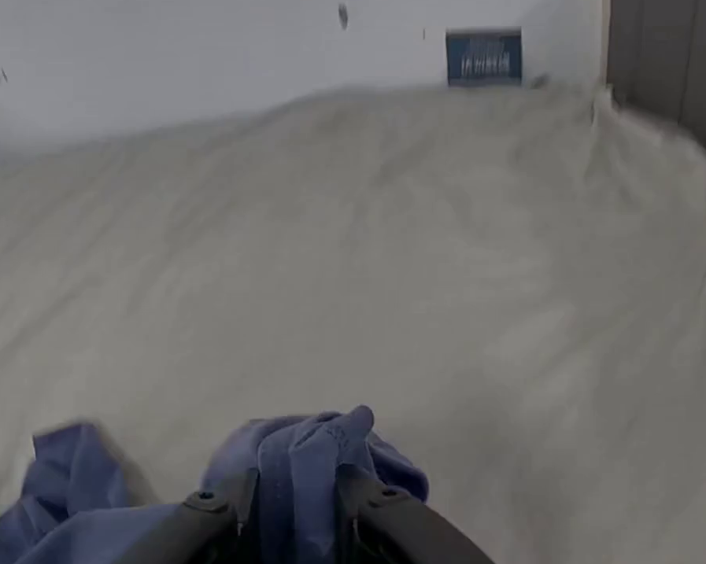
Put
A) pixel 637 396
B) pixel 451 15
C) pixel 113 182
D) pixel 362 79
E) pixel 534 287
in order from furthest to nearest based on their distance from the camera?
pixel 362 79 > pixel 451 15 > pixel 113 182 > pixel 534 287 > pixel 637 396

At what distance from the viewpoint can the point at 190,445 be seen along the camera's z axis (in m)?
0.33

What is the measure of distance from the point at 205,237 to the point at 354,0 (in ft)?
2.22

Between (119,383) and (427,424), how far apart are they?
287 mm

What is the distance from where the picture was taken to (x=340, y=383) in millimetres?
365

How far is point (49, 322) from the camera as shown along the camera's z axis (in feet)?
1.50

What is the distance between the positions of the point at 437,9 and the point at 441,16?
0.056ft

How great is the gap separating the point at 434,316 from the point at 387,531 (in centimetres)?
33.8

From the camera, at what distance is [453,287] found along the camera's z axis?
430mm

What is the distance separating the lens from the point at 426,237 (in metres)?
0.49

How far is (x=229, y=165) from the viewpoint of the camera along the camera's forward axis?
72.0cm

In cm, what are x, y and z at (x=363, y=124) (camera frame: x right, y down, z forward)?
(2.2, -28.2, 77.1)

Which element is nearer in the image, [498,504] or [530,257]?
[498,504]

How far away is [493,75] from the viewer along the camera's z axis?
955mm

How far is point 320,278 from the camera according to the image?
1.528 feet

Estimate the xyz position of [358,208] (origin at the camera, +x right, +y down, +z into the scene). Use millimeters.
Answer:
(8, -93, 556)

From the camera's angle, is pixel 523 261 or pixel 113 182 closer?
pixel 523 261

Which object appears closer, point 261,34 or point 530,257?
point 530,257

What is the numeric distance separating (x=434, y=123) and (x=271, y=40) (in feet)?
1.54

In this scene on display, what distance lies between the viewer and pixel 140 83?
977 millimetres

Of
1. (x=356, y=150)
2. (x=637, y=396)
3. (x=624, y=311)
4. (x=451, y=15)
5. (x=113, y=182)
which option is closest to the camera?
(x=637, y=396)

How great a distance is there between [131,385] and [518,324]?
0.36m

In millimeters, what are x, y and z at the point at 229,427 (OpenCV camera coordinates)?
(-99, 120, 344)
